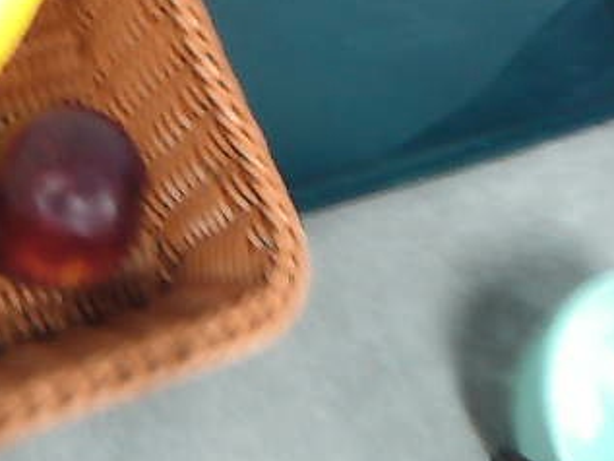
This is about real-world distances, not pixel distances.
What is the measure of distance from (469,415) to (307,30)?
0.625 ft

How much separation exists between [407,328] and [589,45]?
0.648ft

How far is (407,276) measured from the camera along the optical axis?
1.309ft

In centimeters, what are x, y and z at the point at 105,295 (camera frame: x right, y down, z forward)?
(-7.7, 2.5, 33.2)

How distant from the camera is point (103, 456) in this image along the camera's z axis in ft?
1.050

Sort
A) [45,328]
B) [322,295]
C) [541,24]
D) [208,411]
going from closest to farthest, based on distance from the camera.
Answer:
[45,328] < [208,411] < [322,295] < [541,24]

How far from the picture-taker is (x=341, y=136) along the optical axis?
1.332 feet

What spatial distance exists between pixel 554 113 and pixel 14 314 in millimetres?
286

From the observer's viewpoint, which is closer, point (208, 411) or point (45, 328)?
point (45, 328)

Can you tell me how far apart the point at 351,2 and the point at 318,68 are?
0.043 metres

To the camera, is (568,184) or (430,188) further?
(568,184)

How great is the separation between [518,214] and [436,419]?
0.113 m

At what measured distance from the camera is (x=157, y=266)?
0.343m

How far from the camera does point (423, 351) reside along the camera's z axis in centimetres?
38.9

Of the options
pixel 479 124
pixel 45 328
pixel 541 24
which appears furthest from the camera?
pixel 541 24

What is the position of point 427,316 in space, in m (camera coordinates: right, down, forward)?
(0.053, 0.038, 0.396)

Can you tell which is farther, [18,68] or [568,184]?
[568,184]

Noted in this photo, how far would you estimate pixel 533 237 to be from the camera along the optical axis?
1.421ft

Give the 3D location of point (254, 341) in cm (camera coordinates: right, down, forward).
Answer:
(-1.7, 3.8, 29.4)

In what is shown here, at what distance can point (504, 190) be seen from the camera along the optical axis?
43.5 cm

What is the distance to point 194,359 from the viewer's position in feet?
0.928

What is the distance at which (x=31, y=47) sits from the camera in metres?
0.355

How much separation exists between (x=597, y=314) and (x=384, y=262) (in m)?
0.098
